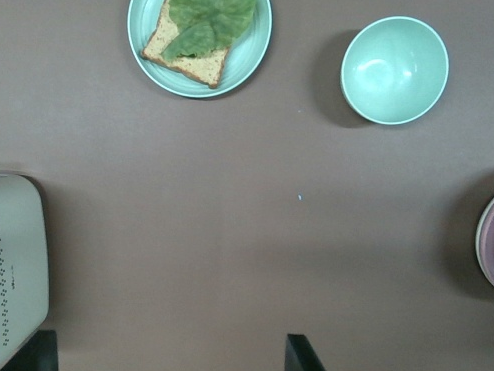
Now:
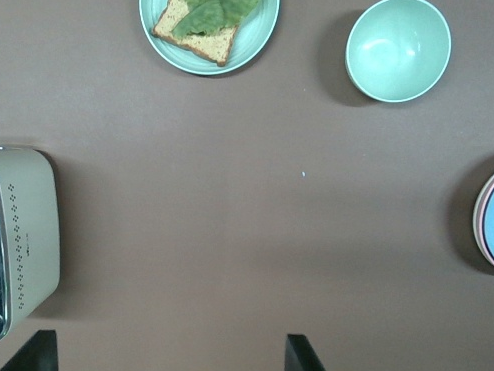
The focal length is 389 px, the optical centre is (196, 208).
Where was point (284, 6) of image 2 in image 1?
[276, 27]
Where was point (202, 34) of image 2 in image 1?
[193, 56]
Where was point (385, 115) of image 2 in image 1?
[382, 137]
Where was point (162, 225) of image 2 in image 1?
[154, 252]
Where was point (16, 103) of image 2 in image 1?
[2, 128]
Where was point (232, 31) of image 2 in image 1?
[223, 53]
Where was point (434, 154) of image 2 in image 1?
[434, 176]
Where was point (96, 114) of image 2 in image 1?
[85, 138]
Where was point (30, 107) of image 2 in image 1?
[17, 132]
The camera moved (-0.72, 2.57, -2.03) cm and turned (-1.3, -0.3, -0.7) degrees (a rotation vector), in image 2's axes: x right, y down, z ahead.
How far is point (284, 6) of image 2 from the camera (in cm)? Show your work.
In image 1: (276, 27)
Lens distortion: small
Without the rotation = (276, 27) rotated by (1.3, 0.3, 0.7) degrees = (281, 17)
Disparity in y = 17 - 6 = 11 px
Pixels from centre = 17 - 208 = -191 px
Depth = (focal length × move down - pixels from centre × move ahead) / disparity = (389 × 2.57 - (-191) × (-2.03)) / 11 = (999.73 - 387.73) / 11 = 612 / 11 = 55.6 cm
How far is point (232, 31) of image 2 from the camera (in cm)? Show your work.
In image 1: (223, 53)
Lens distortion: small
Without the rotation = (223, 53) rotated by (1.3, 0.3, 0.7) degrees = (227, 43)
Disparity in y = 43 - 31 = 12 px
Pixels from centre = 43 - 208 = -165 px
Depth = (focal length × move down - pixels from centre × move ahead) / disparity = (389 × 2.57 - (-165) × (-2.03)) / 12 = (999.73 - 334.95) / 12 = 664.78 / 12 = 55.4 cm
